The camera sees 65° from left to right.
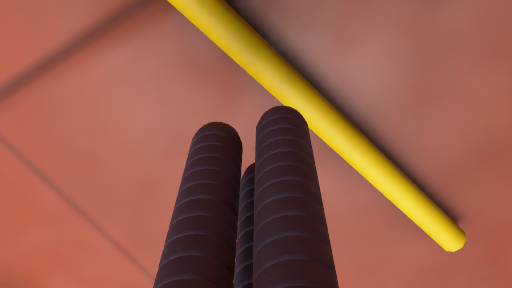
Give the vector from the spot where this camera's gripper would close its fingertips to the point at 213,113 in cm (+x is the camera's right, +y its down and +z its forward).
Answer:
(-2.1, -1.4, 6.2)

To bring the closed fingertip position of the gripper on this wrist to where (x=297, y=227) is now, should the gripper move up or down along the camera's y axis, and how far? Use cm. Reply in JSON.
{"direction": "down", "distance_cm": 1.8}

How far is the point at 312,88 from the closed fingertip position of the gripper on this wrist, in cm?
5.6

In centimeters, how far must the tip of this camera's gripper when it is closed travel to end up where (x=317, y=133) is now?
6.0

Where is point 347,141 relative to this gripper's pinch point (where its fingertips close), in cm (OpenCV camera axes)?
(4.4, 0.0, 5.1)

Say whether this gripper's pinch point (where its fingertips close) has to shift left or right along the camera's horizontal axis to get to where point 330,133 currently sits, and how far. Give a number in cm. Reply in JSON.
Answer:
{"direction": "right", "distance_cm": 3.5}

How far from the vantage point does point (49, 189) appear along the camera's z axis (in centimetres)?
23.0

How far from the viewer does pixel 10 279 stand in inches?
10.80

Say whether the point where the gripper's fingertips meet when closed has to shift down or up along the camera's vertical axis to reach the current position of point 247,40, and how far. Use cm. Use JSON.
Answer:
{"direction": "up", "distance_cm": 4.2}

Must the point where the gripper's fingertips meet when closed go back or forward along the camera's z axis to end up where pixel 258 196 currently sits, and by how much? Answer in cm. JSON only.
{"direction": "back", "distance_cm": 4.4}

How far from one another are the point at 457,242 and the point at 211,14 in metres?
0.18

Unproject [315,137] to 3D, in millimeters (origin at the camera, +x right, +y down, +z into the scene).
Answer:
(31, -3, 210)

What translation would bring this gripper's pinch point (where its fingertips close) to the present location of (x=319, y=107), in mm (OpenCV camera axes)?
(29, -16, 43)

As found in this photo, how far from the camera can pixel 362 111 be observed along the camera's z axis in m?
0.20

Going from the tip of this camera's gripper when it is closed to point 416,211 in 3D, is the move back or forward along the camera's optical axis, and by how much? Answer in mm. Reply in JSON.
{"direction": "forward", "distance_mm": 76}

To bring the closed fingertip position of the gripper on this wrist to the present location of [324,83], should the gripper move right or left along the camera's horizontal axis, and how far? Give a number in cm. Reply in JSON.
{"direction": "right", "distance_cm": 3.3}

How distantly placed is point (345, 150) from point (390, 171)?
0.094ft

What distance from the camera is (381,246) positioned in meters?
0.25

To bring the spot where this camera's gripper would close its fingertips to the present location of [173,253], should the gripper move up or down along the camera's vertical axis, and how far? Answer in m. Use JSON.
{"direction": "down", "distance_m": 0.024}
